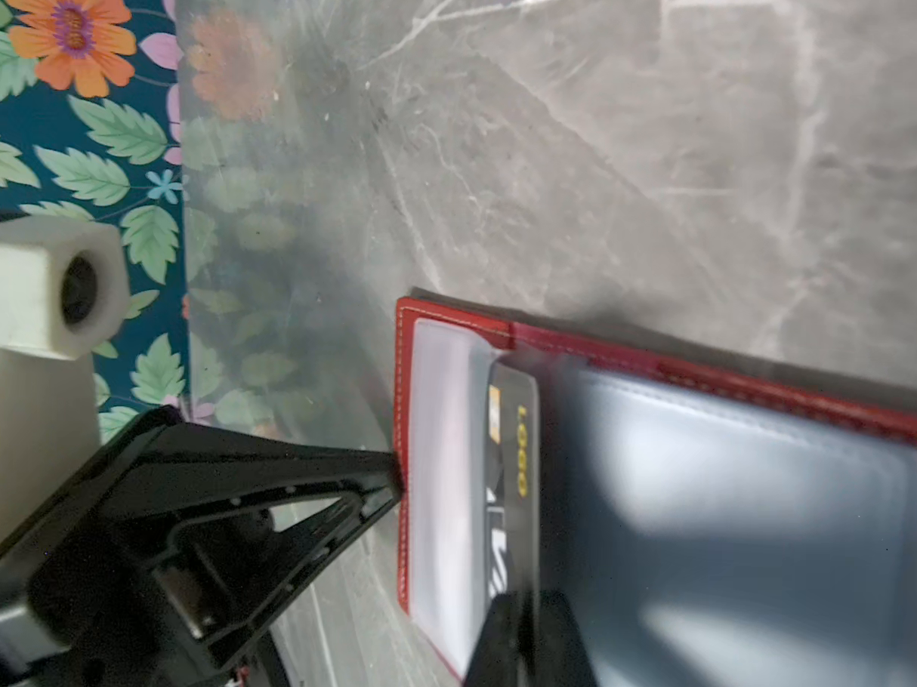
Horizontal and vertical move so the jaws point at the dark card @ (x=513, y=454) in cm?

0.1 to the left and 1.5 up

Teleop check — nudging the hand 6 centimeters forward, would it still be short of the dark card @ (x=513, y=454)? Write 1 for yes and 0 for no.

0

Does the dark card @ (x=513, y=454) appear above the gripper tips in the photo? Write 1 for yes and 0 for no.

1

